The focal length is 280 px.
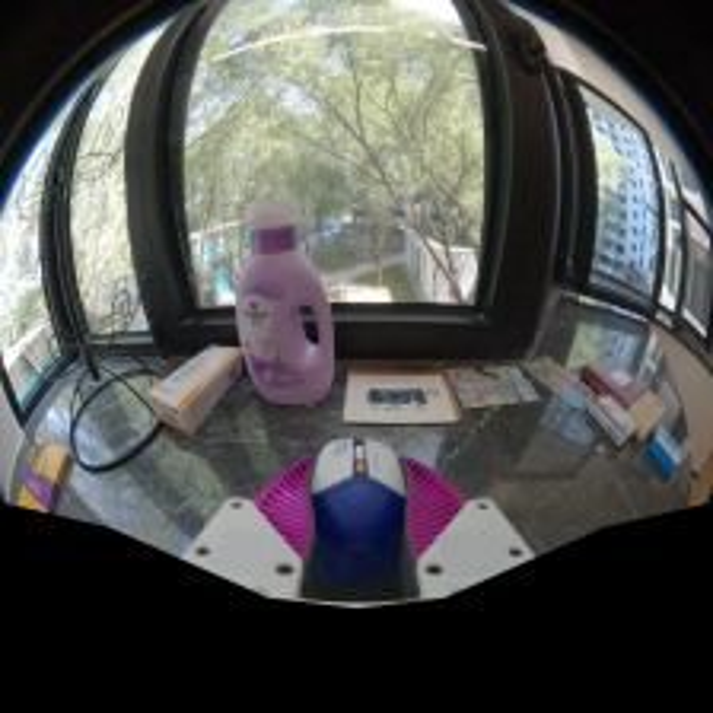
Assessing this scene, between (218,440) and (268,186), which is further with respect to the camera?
(268,186)

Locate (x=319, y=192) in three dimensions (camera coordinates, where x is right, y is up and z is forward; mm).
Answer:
(-58, 257, 383)

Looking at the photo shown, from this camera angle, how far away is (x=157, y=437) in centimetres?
31.2

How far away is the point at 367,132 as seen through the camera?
1.066 feet

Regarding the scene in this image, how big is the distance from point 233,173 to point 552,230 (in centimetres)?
53.3

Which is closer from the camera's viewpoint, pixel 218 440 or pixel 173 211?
pixel 218 440

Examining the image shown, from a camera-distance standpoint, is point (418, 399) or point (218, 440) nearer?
point (218, 440)

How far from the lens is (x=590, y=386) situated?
1.285 feet

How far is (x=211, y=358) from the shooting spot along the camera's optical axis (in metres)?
0.399

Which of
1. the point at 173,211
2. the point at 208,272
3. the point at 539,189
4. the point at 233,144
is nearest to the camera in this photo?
the point at 539,189

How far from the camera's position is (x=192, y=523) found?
21.5 centimetres

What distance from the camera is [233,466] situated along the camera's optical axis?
290 millimetres

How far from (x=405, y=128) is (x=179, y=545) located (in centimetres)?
62.2

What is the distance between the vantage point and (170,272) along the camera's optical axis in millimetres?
384

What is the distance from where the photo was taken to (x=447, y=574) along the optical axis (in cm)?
5.7

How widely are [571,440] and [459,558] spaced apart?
0.368 meters

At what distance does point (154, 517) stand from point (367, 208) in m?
0.522

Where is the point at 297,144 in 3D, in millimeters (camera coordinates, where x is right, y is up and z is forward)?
(-93, 331, 336)

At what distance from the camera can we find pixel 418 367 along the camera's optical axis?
0.454 metres

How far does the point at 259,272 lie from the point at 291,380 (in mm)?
144

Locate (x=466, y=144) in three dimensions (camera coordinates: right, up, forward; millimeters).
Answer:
(177, 341, 324)

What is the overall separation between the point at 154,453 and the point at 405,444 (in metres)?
0.341

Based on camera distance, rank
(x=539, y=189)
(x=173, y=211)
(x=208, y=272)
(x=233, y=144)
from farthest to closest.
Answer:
(x=208, y=272) → (x=173, y=211) → (x=233, y=144) → (x=539, y=189)
